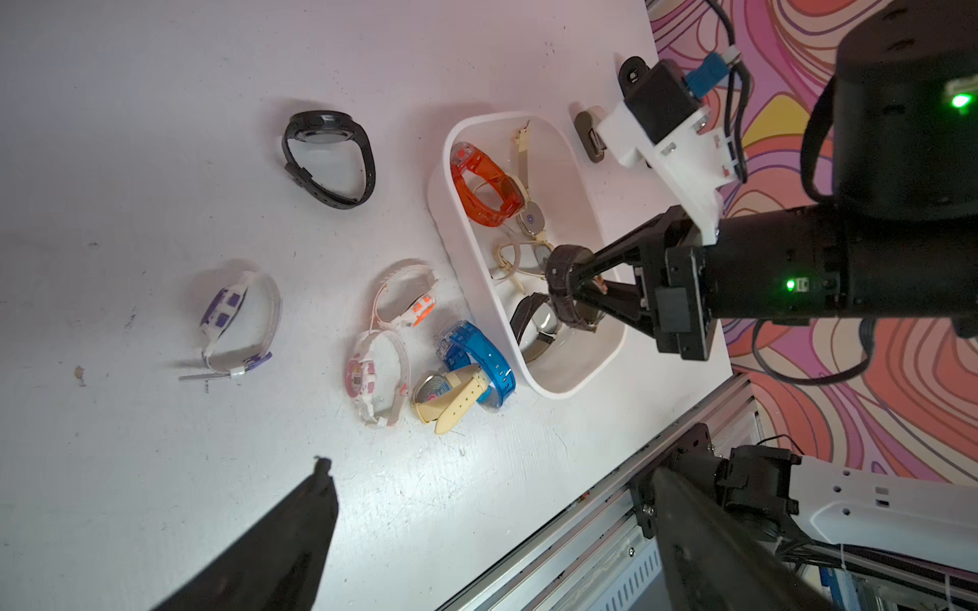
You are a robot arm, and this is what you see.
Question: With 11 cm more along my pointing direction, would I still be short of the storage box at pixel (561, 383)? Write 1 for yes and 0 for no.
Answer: 1

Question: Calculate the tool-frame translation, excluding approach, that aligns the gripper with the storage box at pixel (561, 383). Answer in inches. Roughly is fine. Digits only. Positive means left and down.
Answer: [-3, 5]

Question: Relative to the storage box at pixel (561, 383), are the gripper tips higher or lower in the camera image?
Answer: lower

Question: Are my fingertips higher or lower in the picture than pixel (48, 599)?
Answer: higher

